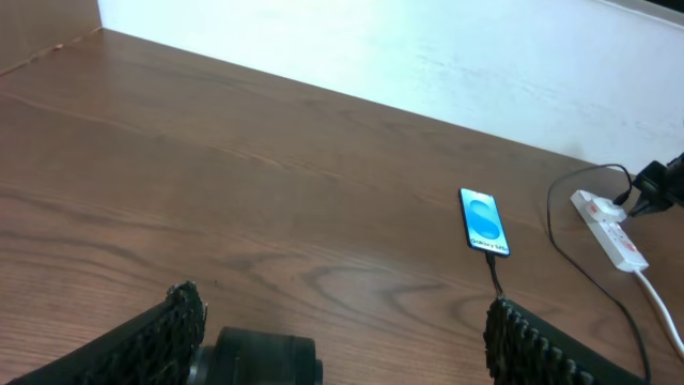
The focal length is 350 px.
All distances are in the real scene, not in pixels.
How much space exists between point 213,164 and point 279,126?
0.179m

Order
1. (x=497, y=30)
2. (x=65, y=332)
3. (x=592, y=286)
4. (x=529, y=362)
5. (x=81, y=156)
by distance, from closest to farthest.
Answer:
(x=529, y=362), (x=65, y=332), (x=81, y=156), (x=592, y=286), (x=497, y=30)

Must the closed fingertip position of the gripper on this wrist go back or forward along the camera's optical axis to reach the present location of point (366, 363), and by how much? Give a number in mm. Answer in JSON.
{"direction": "forward", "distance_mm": 305}

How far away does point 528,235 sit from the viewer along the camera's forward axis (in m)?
0.652

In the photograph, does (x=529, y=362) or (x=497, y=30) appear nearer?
(x=529, y=362)

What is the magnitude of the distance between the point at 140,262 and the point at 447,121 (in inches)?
30.58

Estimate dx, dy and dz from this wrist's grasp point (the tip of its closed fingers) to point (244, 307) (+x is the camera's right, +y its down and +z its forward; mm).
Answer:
(-119, 102, 318)

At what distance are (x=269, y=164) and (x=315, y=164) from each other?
8.6cm

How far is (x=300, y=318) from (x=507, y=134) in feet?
2.569

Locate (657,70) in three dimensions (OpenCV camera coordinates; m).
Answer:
(0.738, -0.291, 0.812)

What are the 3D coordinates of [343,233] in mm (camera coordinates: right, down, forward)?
(-2, 63, 540)

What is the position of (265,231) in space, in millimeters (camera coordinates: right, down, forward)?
(-115, 56, 505)

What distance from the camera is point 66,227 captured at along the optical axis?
42.9cm

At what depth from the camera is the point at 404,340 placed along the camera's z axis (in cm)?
43.3

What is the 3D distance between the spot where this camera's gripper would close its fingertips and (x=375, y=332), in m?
0.366

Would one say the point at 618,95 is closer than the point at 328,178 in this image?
No

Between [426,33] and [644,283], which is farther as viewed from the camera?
[426,33]

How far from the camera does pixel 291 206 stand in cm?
55.2

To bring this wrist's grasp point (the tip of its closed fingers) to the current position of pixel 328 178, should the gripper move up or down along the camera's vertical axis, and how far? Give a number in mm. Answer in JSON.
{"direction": "up", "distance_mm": 61}

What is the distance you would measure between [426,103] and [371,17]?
0.832 feet

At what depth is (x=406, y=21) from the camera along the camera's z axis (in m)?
0.774

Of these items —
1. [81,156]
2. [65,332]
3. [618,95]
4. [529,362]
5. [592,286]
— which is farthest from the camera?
[618,95]

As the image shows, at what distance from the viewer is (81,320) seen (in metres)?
0.359

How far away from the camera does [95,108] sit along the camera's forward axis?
0.607 m

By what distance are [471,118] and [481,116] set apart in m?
0.024

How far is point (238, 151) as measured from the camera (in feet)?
2.031

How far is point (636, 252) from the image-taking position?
660 mm
